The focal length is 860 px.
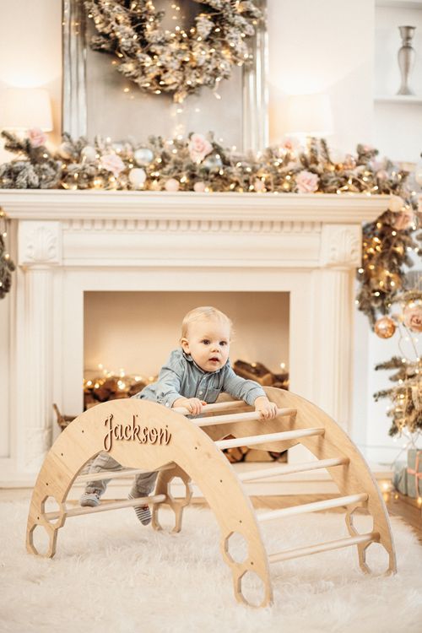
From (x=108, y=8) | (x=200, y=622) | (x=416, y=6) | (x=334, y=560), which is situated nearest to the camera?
(x=200, y=622)

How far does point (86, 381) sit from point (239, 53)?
177 centimetres

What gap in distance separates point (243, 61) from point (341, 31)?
21.6 inches

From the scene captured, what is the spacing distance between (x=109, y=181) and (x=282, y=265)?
89 cm

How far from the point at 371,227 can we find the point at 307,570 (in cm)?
199

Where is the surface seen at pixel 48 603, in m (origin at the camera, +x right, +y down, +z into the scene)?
(-0.44, 0.78, 2.33)

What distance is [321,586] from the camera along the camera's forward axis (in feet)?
8.10

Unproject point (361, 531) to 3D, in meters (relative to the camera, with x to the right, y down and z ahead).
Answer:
(0.55, 0.78, 3.13)

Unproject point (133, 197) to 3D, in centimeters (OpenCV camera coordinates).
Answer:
(-34, -52, 378)

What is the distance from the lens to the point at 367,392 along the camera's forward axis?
443 centimetres

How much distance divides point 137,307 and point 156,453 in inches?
81.6

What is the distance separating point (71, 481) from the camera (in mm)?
2711

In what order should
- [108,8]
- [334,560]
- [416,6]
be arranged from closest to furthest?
1. [334,560]
2. [108,8]
3. [416,6]

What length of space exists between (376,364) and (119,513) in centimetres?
183

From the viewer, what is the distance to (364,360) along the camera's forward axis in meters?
4.36

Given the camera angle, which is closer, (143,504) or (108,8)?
(143,504)

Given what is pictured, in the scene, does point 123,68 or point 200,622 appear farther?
point 123,68

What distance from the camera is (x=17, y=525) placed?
3.11m

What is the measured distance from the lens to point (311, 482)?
3.94 metres

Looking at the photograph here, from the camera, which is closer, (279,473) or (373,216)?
(279,473)

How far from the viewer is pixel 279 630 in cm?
214

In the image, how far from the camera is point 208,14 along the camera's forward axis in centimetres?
403

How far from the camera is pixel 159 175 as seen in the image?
3.88 meters
